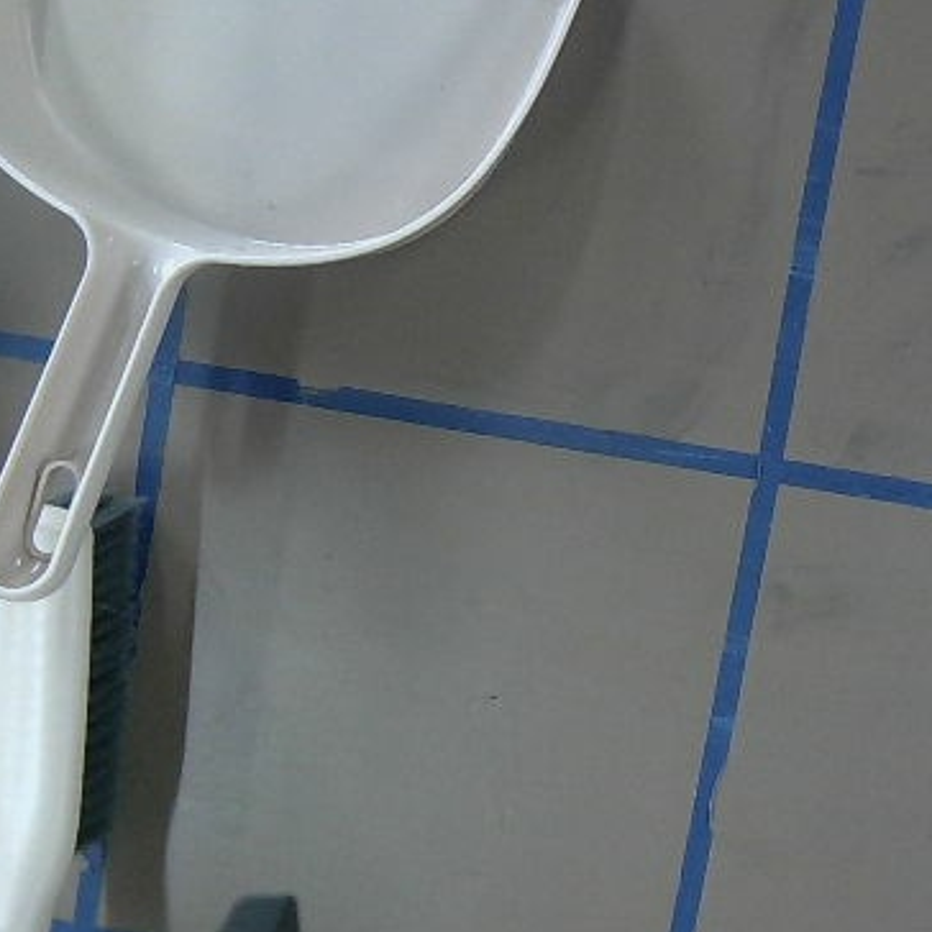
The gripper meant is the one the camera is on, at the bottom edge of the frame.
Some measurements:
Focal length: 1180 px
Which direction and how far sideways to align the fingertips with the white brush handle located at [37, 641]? The left/right displacement of the white brush handle located at [37, 641] relative to the tool tip is 0.205 m left.
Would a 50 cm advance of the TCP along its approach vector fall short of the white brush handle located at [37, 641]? No
